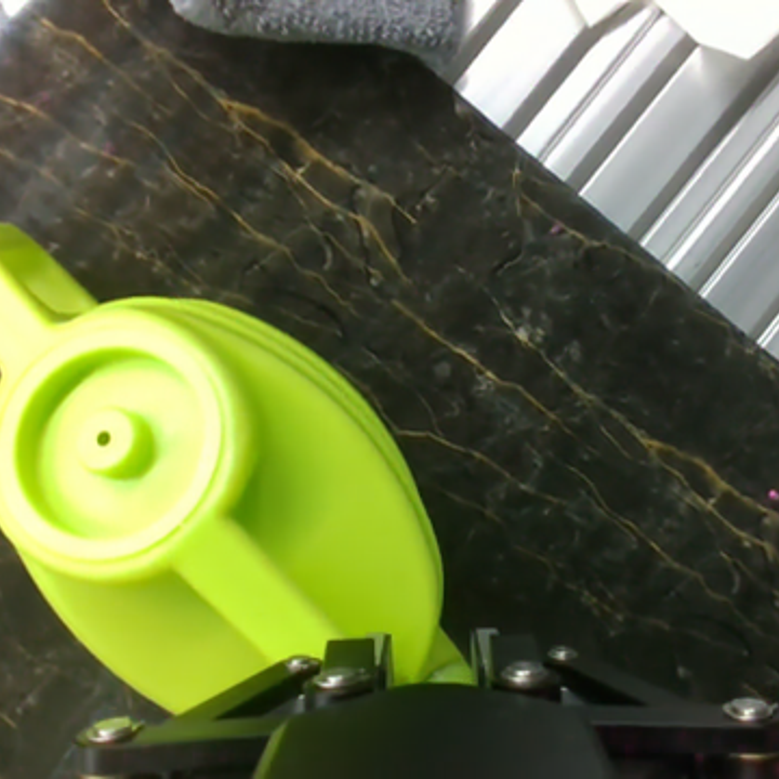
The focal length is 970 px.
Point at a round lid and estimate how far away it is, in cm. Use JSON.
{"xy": [113, 457], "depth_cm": 28.7}
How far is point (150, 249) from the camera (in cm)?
44.9
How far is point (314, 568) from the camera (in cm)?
31.8
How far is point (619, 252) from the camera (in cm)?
48.0
